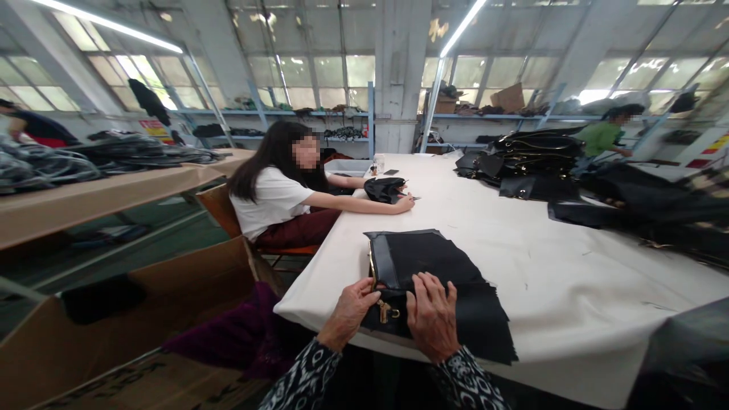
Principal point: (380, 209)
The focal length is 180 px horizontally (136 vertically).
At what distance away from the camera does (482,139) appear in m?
3.941

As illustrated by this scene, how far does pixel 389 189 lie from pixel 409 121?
10.162 ft

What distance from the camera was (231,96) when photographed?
306.7 centimetres

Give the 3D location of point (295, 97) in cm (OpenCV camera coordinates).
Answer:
(-159.7, -278.3, 332.3)

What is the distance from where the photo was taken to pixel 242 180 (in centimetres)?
67.0

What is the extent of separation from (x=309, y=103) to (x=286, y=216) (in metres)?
3.766

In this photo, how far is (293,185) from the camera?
67.5 cm

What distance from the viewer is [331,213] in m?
0.867

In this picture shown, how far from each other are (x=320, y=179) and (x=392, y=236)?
561 mm

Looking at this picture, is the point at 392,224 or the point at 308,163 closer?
the point at 392,224

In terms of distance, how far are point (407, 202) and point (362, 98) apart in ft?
12.415

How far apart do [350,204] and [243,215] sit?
0.566 meters

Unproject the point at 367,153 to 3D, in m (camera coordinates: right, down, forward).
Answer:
(-0.256, -1.444, 3.460)

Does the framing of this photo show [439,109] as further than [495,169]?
Yes

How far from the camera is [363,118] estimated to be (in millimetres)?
3404

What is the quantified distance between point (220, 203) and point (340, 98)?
144.50 inches

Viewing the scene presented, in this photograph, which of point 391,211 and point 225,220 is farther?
point 225,220

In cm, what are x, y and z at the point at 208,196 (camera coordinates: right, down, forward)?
(-77.5, -7.0, 79.5)

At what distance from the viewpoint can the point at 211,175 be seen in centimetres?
168.1

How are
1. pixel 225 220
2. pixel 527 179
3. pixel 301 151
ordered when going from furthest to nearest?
pixel 527 179 > pixel 225 220 > pixel 301 151

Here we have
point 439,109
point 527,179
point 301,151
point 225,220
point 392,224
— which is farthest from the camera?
point 439,109

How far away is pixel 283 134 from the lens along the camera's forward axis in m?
0.677

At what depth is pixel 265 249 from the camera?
36.55 inches
